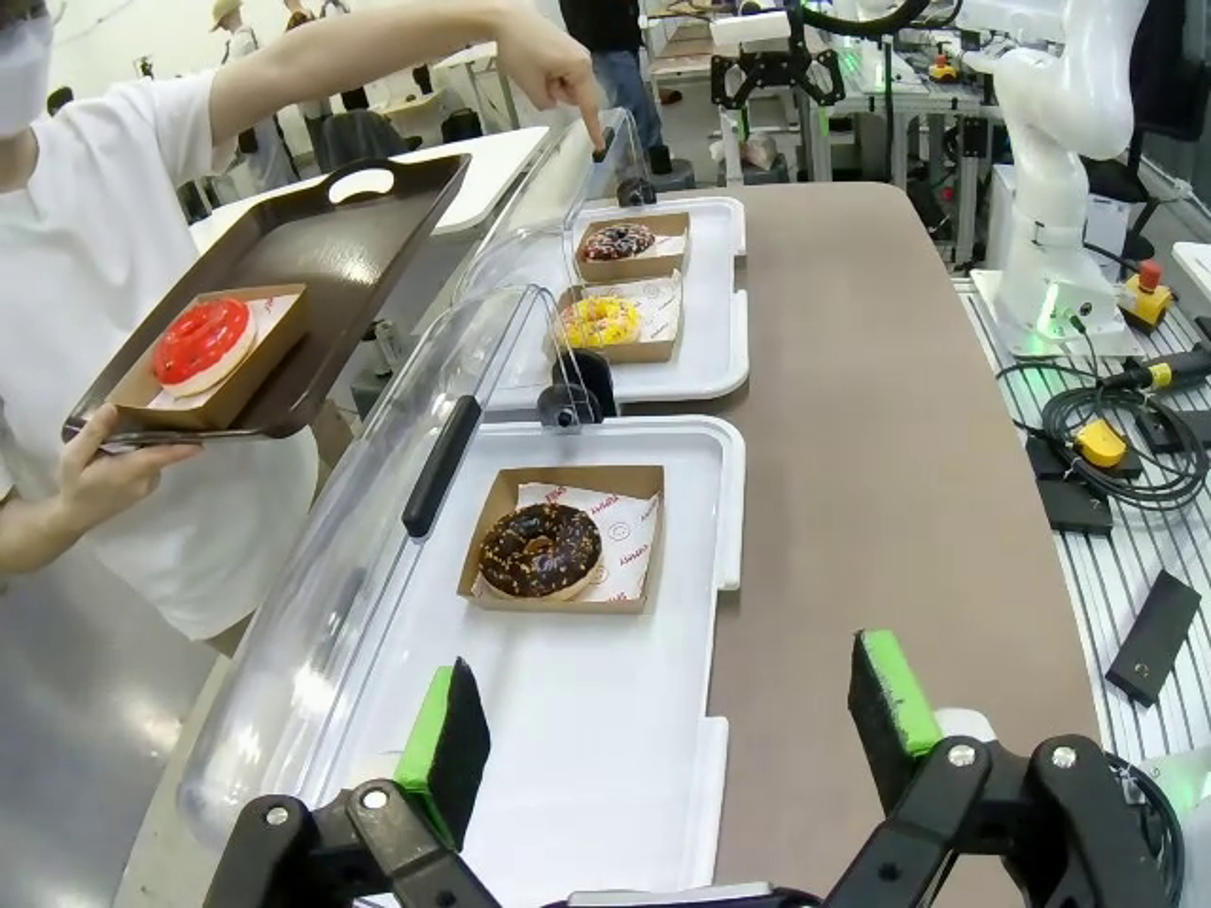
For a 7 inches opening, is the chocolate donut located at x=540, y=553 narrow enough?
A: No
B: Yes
B
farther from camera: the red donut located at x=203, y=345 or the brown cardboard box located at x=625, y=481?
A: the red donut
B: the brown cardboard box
B
